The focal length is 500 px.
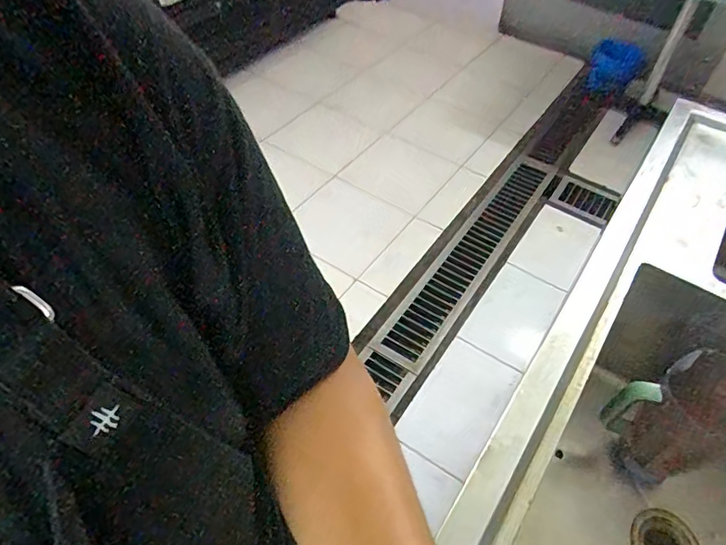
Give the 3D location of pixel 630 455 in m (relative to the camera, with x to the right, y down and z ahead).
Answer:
(0.458, 0.312, 0.817)

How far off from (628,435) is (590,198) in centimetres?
156.8

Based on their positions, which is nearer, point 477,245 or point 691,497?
point 691,497

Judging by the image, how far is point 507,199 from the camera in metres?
1.966

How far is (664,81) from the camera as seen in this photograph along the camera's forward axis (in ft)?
6.381

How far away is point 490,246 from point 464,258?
123 mm

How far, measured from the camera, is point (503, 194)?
6.444 feet

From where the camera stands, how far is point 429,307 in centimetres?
174.5

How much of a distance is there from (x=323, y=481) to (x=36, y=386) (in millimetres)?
162

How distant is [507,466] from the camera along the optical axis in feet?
1.781

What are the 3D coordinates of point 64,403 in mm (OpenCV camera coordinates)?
(-157, 69, 276)

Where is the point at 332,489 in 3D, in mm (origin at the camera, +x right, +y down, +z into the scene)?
(-17, 128, 297)

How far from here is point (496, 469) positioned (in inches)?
21.35

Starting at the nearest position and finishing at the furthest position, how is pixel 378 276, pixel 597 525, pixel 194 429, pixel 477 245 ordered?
pixel 194 429 < pixel 597 525 < pixel 378 276 < pixel 477 245

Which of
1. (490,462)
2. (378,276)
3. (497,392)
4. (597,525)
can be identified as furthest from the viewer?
(378,276)

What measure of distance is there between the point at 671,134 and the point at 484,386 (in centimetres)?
93.9

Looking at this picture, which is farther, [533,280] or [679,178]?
[533,280]

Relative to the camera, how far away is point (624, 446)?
82.3 cm

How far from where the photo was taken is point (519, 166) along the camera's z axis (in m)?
1.922

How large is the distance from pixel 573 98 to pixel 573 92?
0.066 meters

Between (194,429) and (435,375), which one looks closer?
(194,429)

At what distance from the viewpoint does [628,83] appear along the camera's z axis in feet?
6.055

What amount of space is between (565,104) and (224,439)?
2.440 metres
